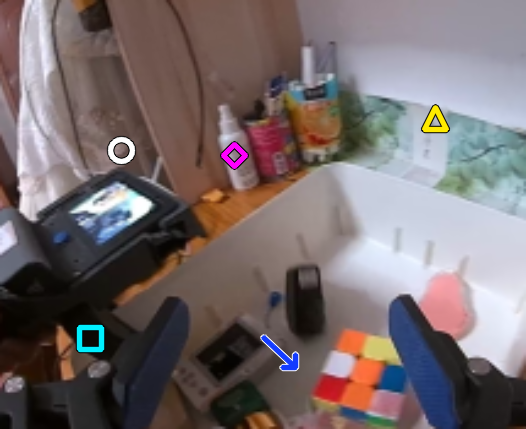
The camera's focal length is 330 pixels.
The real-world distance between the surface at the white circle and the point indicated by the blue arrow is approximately 41.7 centimeters.
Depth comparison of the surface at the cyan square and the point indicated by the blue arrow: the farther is the point indicated by the blue arrow.
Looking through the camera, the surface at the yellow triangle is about 38.1 centimeters away.
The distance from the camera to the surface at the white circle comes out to 48.9 centimeters.
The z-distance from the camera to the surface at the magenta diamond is 49.1 centimeters.
